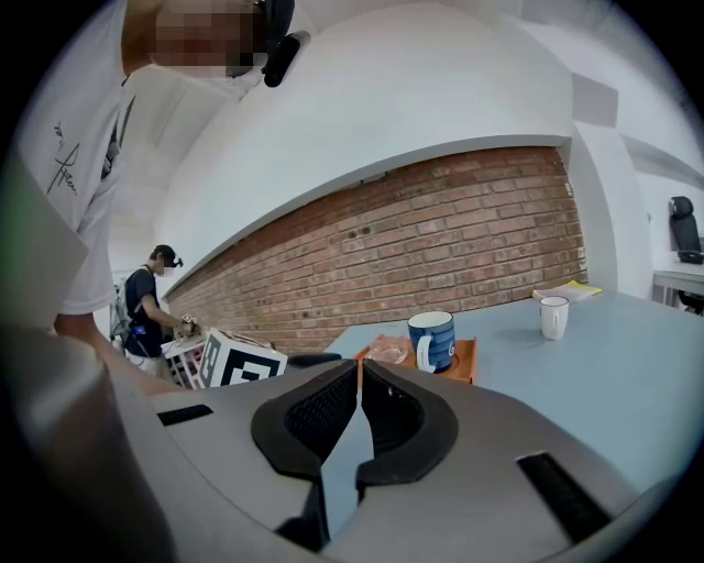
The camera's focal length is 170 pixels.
Question: Is point [310, 277] more remote from the camera than point [426, 304]? (Y/N)
Answer: Y.

Question: Find the depth of point [336, 371].
Answer: 9.1 cm or so.

Question: What distance separates point [329, 377] from the camera?
Answer: Point [329, 377] sits about 8.2 cm away.

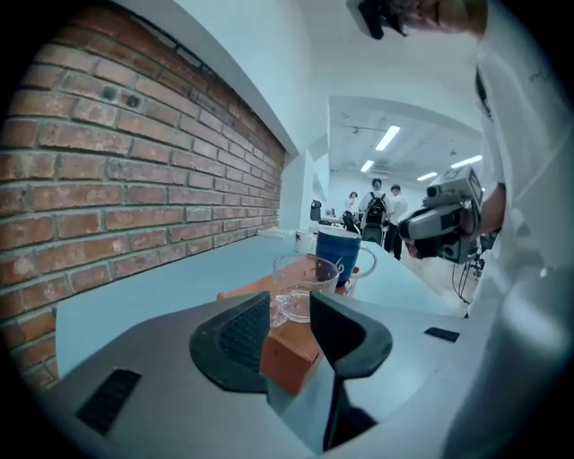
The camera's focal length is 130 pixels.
Question: Is point [222, 235] more remote from the camera than point [387, 185]? (Y/N)
Answer: N.

Question: Find the depth of point [394, 135].
Answer: 222.9 cm or so.

Question: What distance separates point [294, 146] from the camera?
Answer: Point [294, 146] sits about 91.8 cm away.

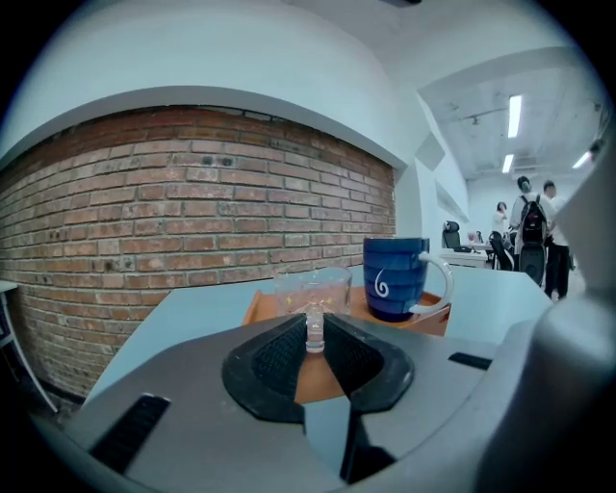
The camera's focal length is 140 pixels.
Question: Is point [301, 134] more remote from the camera than point [181, 265]? (Y/N)
Answer: Y.

Question: Find the depth of point [307, 220].
Answer: 61.2 cm or so.

Question: What distance separates point [417, 181] from the camera?
Answer: Point [417, 181] sits about 80.2 cm away.

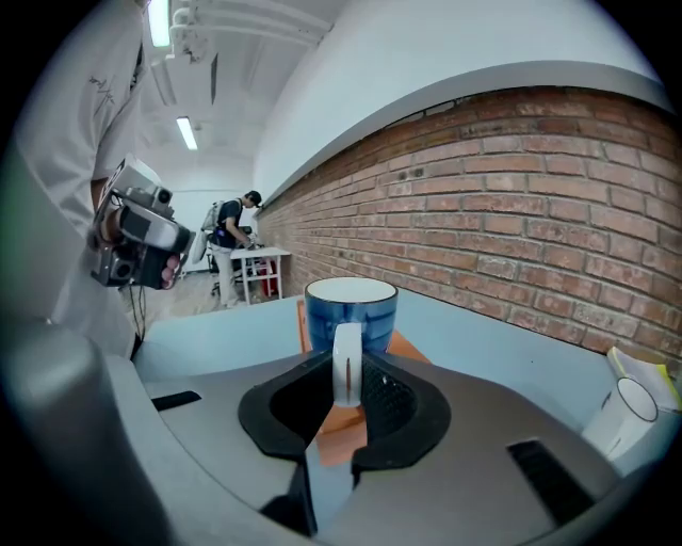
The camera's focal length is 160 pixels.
Question: Is point [413, 284] more remote from the camera than point [259, 267]? (Y/N)
Answer: N.

Question: Find the depth of point [206, 294].
Answer: 230.8 cm or so.

Question: What distance separates point [323, 288] from the camera?
Answer: Point [323, 288] sits about 14.6 cm away.

